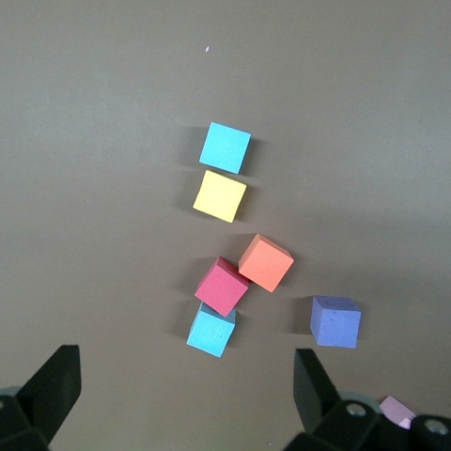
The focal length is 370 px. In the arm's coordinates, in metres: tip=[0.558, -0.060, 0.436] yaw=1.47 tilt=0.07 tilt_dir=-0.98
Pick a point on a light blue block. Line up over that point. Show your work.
Light blue block: at (225, 146)
Spot straight below the gripper: (219, 231)
Error right in the image ≈ 0.012 m
Error up in the image ≈ 0.133 m
Image right, in the arm's axes = (cos(yaw), sin(yaw)) = (cos(1.47), sin(1.47)) = (0.101, 0.995)
Image up, in the arm's axes = (-sin(yaw), cos(yaw)) = (-0.995, 0.101)
Move = error right * image right + error up * image up = 0.012 * (0.101, 0.995) + 0.133 * (-0.995, 0.101) = (-0.131, 0.025) m
Target = tip + move = (0.558, -0.060) + (-0.131, 0.025) = (0.427, -0.035) m
Distance to move = sqrt((-0.131)^2 + 0.025^2) = 0.133 m
Lined up already (within 0.02 m)? 0.133 >= 0.02, so no
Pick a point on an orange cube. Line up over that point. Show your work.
Orange cube: at (265, 262)
Spot straight below the gripper: (219, 231)
Error right in the image ≈ 0.070 m
Error up in the image ≈ -0.038 m
Image right, in the arm's axes = (cos(yaw), sin(yaw)) = (cos(1.47), sin(1.47)) = (0.101, 0.995)
Image up, in the arm's axes = (-sin(yaw), cos(yaw)) = (-0.995, 0.101)
Move = error right * image right + error up * image up = 0.070 * (0.101, 0.995) + (-0.038) * (-0.995, 0.101) = (0.045, 0.066) m
Target = tip + move = (0.558, -0.060) + (0.045, 0.066) = (0.603, 0.006) m
Distance to move = sqrt(0.045^2 + 0.066^2) = 0.080 m
Lined up already (within 0.02 m)? 0.080 >= 0.02, so no
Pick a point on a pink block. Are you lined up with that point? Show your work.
Pink block: at (221, 288)
Spot straight below the gripper: (219, 231)
Error right in the image ≈ 0.004 m
Error up in the image ≈ -0.080 m
Image right, in the arm's axes = (cos(yaw), sin(yaw)) = (cos(1.47), sin(1.47)) = (0.101, 0.995)
Image up, in the arm's axes = (-sin(yaw), cos(yaw)) = (-0.995, 0.101)
Move = error right * image right + error up * image up = 0.004 * (0.101, 0.995) + (-0.080) * (-0.995, 0.101) = (0.080, -0.004) m
Target = tip + move = (0.558, -0.060) + (0.080, -0.004) = (0.638, -0.064) m
Distance to move = sqrt(0.080^2 + (-0.004)^2) = 0.080 m
Lined up (within 0.02 m)? 0.080 >= 0.02, so no
